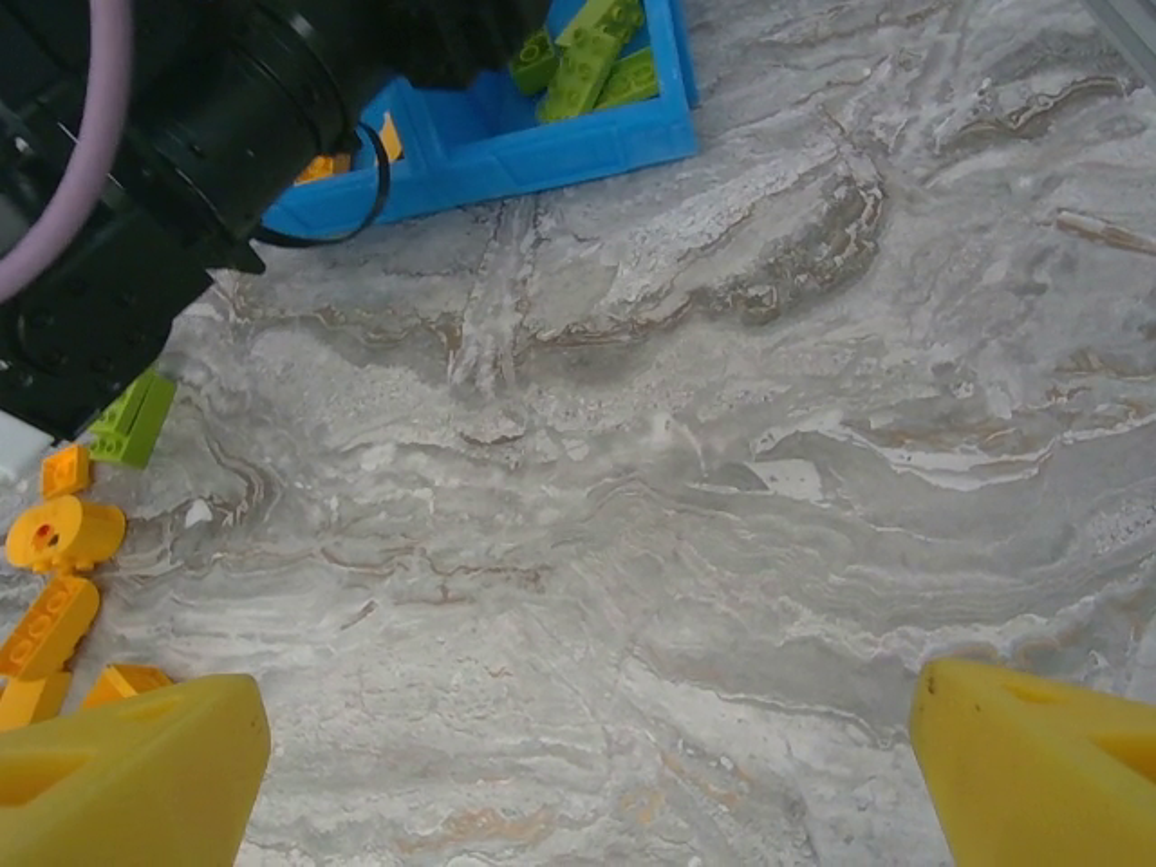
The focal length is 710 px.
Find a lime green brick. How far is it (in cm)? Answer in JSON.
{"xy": [114, 447], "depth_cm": 46.2}
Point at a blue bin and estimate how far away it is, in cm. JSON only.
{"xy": [475, 145], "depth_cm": 40.6}
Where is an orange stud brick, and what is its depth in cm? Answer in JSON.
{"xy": [42, 642], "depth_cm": 41.5}
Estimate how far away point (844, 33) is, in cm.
42.1
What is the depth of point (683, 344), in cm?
37.9
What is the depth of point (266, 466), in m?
0.444
